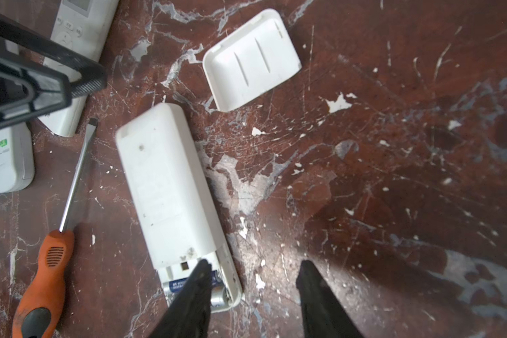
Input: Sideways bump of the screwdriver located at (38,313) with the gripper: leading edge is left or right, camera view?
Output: left
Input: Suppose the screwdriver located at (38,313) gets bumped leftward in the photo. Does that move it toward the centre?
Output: no
